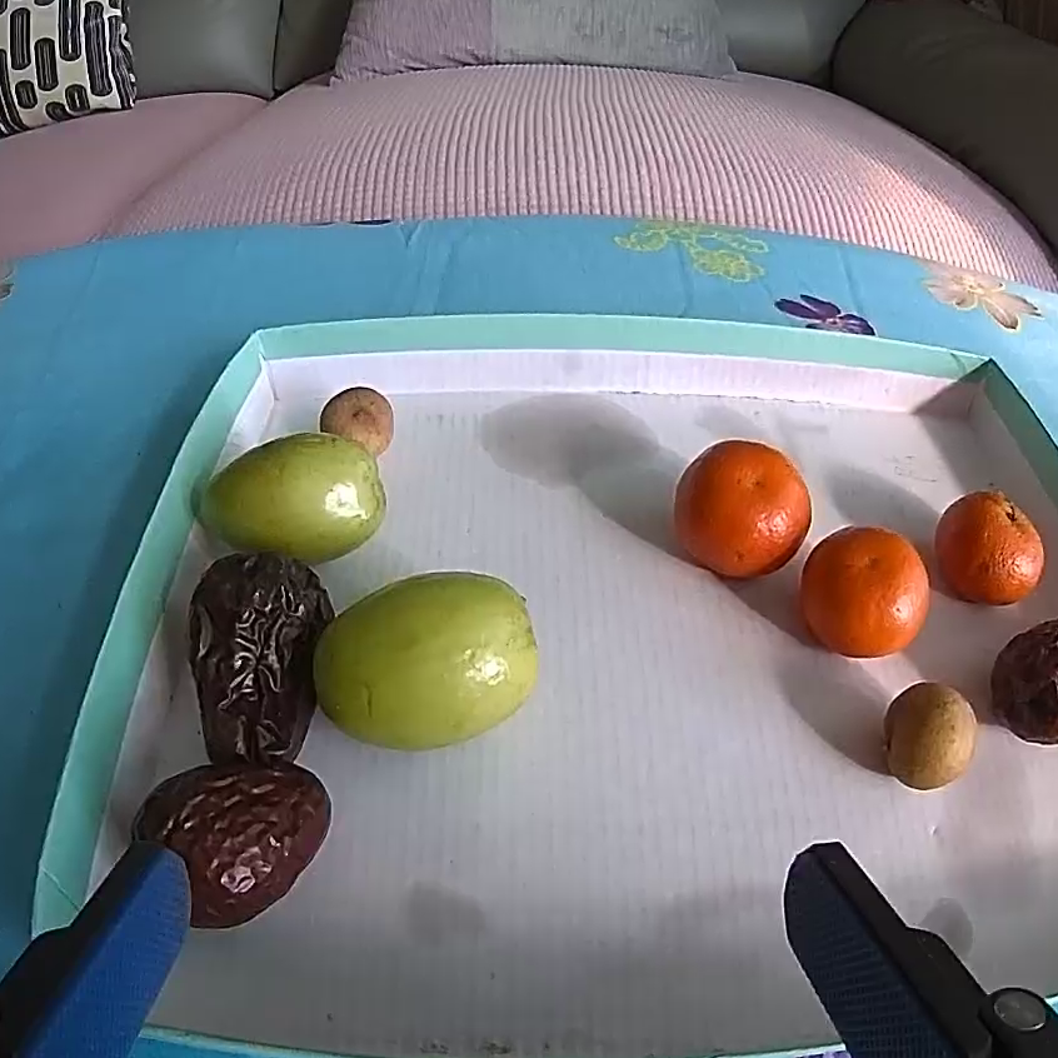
Prompt: Before I pick it up, is the green fruit located at [425, 660] wider than 0.03 m?
a: Yes
b: No
Response: a

Prompt: In three-dimensional space, how far apart are the smaller orange located at [988, 548] and the green fruit located at [425, 660]?
a: 0.317 m
b: 0.167 m
Response: b

